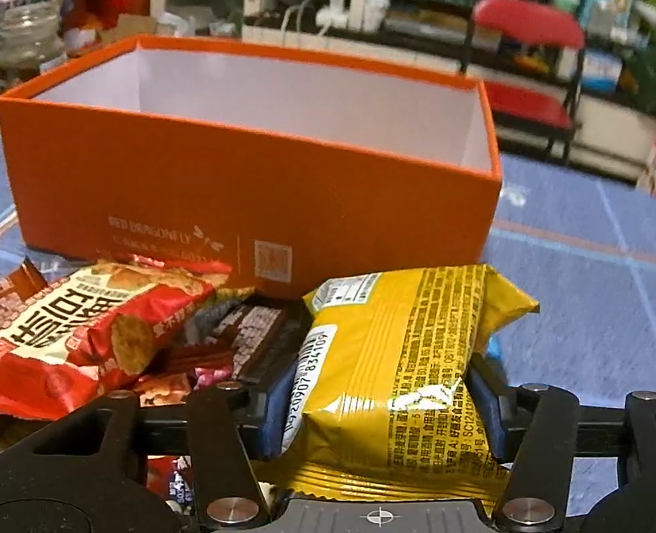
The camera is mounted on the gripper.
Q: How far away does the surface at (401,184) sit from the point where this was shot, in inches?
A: 8.4 inches
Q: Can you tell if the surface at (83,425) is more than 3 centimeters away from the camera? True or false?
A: True
